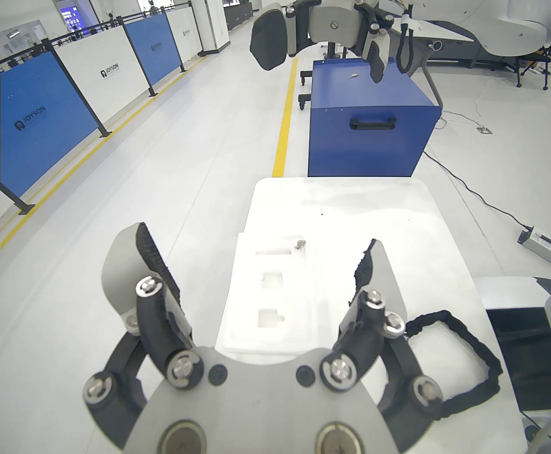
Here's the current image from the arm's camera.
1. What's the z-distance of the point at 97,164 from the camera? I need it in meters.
~2.30 m
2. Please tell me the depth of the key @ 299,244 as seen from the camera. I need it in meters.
~0.55 m
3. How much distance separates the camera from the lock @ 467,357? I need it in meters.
~0.37 m
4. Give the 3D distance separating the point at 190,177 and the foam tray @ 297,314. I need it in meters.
~1.77 m
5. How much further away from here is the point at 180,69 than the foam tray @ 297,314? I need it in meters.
~4.06 m
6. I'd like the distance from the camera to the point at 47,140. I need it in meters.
~2.13 m
